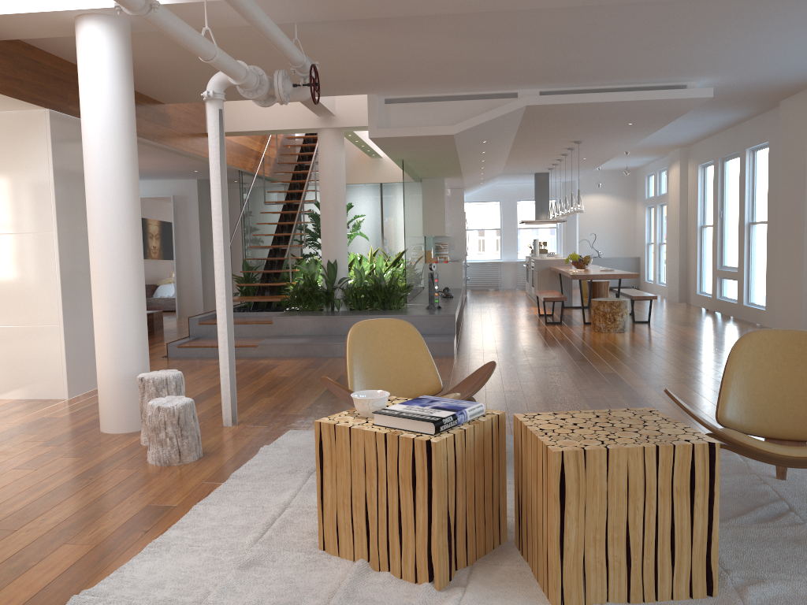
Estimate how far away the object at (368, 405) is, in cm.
269.8
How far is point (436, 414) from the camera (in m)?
2.567
